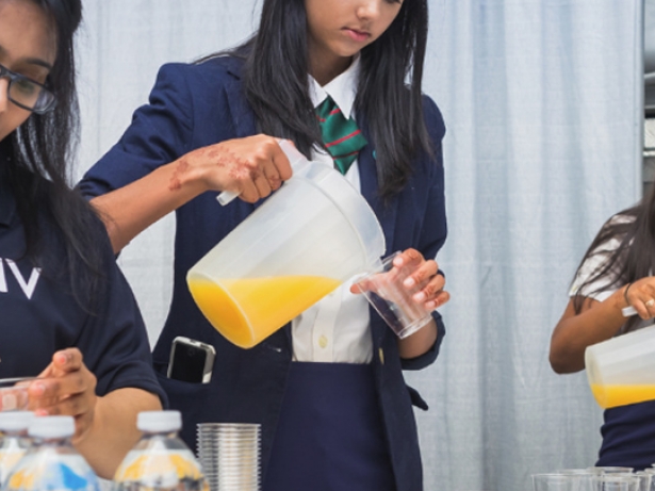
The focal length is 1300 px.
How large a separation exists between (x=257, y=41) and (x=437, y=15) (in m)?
1.82

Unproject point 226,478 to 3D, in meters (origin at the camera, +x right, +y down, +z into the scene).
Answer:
(-0.13, 0.29, 1.65)

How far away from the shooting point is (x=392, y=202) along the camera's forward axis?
2167 millimetres

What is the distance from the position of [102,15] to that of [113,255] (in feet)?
8.78

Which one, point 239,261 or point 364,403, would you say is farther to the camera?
point 364,403

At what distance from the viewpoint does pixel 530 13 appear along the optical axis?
379 centimetres

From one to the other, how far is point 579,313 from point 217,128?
1.08 meters

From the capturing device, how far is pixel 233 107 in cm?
213

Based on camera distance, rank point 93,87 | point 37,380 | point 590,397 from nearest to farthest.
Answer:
point 37,380 → point 590,397 → point 93,87

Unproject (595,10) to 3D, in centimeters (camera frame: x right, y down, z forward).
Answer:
(78, -68, 372)

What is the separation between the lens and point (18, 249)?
5.34ft

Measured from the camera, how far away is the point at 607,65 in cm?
370

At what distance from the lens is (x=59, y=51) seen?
1598 mm

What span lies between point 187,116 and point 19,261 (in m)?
0.56

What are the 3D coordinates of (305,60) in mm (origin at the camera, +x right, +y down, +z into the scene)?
(-36, -304, 2146)

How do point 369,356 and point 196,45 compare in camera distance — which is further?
point 196,45

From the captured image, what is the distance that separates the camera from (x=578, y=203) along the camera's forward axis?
3735 millimetres

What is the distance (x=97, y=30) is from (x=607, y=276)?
84.7 inches

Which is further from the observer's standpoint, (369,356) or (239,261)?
(369,356)

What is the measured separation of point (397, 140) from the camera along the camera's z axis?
7.17 ft

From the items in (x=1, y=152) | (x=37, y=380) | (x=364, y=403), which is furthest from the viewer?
(x=364, y=403)

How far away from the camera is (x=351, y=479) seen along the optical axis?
2071 mm

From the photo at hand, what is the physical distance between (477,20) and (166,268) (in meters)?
1.23
